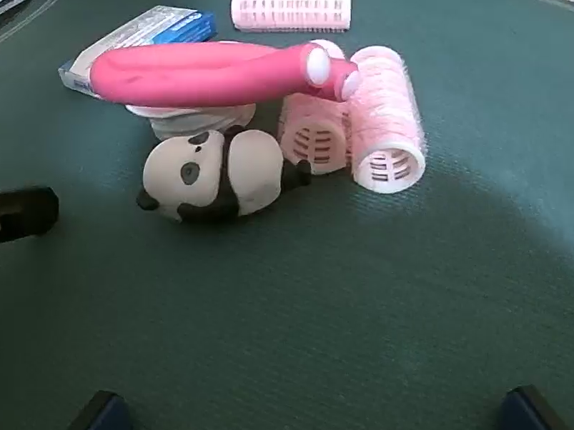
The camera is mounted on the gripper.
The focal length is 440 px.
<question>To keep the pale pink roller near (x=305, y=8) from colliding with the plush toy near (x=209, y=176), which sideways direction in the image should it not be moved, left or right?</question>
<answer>left</answer>
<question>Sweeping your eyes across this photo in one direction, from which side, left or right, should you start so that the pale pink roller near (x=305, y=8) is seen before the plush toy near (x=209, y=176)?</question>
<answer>right</answer>
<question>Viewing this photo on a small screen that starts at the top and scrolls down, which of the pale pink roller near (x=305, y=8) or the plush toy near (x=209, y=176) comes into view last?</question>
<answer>the plush toy</answer>
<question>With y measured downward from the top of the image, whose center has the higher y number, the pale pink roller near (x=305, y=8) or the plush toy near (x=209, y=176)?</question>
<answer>the plush toy</answer>
